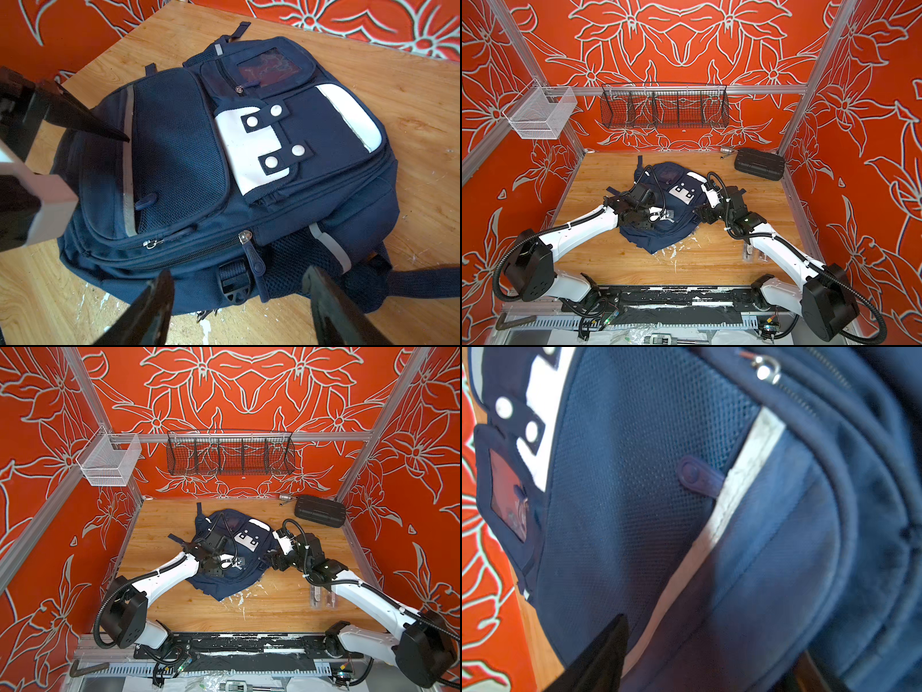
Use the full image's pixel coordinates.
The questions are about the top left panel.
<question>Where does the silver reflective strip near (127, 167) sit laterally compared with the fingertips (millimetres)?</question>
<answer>left: 126 millimetres</answer>
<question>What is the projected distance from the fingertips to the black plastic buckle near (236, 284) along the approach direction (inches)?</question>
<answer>2.0 inches</answer>
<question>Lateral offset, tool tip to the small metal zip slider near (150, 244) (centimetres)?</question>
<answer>left: 8.3 centimetres</answer>
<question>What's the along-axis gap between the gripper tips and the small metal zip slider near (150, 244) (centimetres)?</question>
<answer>6.9 centimetres</answer>
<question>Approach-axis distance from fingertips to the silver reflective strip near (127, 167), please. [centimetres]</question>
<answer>13.5 centimetres</answer>
